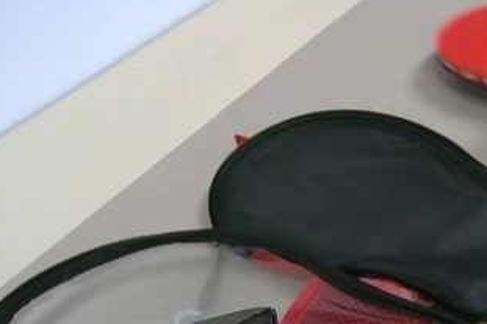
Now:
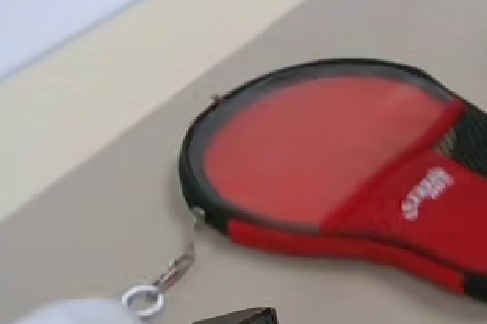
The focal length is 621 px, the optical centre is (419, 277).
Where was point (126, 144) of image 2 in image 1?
[157, 176]
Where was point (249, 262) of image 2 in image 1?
[282, 279]
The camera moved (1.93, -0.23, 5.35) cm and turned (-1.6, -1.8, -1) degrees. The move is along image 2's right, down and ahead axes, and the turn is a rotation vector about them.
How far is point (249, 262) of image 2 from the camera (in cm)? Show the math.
In image 1: (282, 279)
Lens distortion: small
With the camera's turn undone = (282, 279) rotated by (1.6, 1.8, 1) degrees = (302, 259)
Parallax in x = 302 - 249 = 53 px
Pixels from centre = 302 - 419 = -117 px
Depth = (focal length · move right - pixels from centre · move ahead) / parallax = (621 · 1.93 - (-117) · 5.35) / 53 = (1198.53 - (-625.95)) / 53 = 1824.48 / 53 = 34.4 cm
